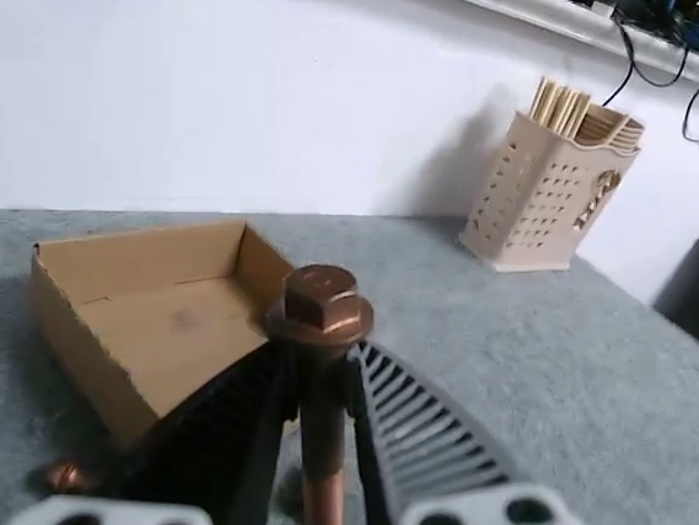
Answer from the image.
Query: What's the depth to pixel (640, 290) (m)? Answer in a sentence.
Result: The range from the camera to pixel (640, 290) is 1.054 metres.
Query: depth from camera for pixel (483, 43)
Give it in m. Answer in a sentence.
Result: Pixel (483, 43) sits 0.554 metres from the camera.
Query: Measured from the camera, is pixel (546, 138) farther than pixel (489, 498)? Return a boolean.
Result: True
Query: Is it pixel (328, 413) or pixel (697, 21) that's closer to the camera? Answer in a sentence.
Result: Between pixel (328, 413) and pixel (697, 21), the one more in the foreground is pixel (328, 413).
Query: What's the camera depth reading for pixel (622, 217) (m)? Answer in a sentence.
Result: Relative to the camera, pixel (622, 217) sits at a depth of 0.861 metres.
